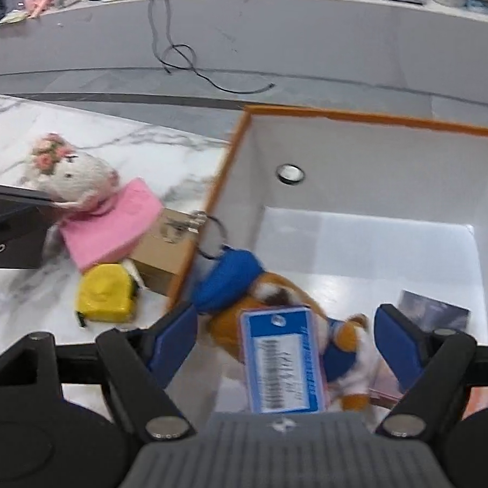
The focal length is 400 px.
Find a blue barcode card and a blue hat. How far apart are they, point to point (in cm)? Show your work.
Blue barcode card: at (282, 358), depth ≈ 18.3 cm
Blue hat: at (234, 283), depth ≈ 20.4 cm
Offset in the image plane ≈ 4.1 cm
Depth offset = 20.4 - 18.3 = 2.1 cm
Distance = √(offset in the image plane² + depth offset²) = √(4.1² + 2.1²) = 4.6 cm
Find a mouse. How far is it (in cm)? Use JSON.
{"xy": [72, 175], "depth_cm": 34.1}
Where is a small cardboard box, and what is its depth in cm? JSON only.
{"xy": [164, 250], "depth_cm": 29.4}
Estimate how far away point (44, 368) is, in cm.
6.5
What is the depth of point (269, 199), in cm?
37.1
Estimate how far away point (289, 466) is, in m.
0.05
